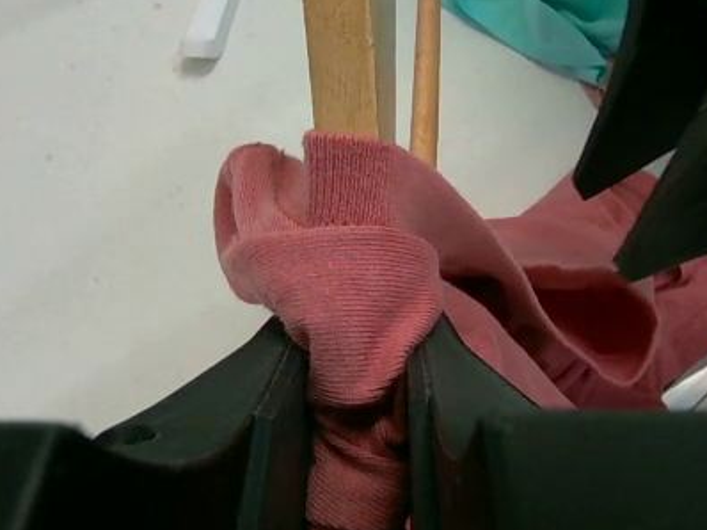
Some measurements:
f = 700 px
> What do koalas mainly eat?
Eucalyptus leaves
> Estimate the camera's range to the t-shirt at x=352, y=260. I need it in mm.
113 mm.
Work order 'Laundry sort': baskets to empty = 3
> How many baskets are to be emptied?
The work order says 3 baskets are to be emptied.
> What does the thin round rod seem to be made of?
Light-coloured wood
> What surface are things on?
A plain white surface
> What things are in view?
A reddish-pink ribbed cloth held by dark gripper fingers, a teal cloth, a square bar, a thin round rod and a white object at the top left.
